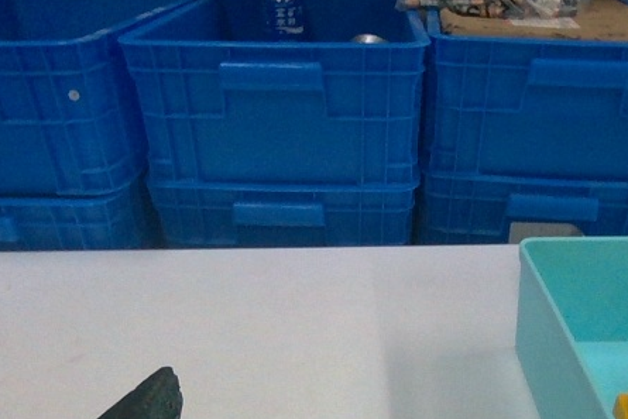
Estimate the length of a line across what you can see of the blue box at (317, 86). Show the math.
True size ≈ 29.2 cm
Edges: (137, 85), (420, 88)
Apparent size = √((420 - 137)² + (88 - 85)²) = 283 px
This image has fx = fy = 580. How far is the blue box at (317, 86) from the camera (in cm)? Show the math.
Distance = focal length · true size / apparent size = 580 · 29.2 / 283 = 59.8 cm
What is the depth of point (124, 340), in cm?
49.4
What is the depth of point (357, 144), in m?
0.621
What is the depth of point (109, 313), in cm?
52.4
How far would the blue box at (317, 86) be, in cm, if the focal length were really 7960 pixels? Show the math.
Distance = focal length · true size / apparent size = 7960 · 29.2 / 283 = 821.3 cm
